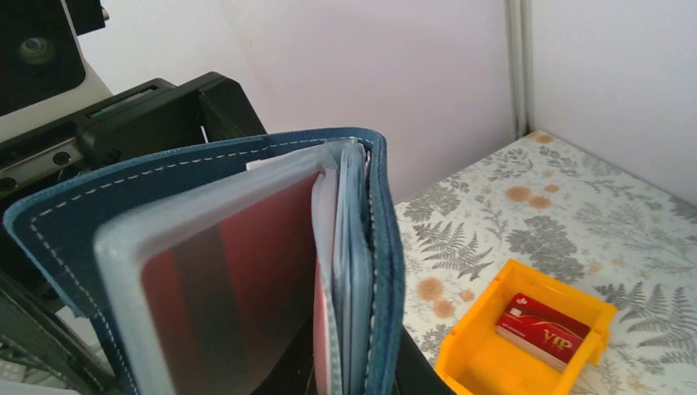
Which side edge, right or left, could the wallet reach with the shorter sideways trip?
left
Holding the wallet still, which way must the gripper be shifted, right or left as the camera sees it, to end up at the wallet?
left
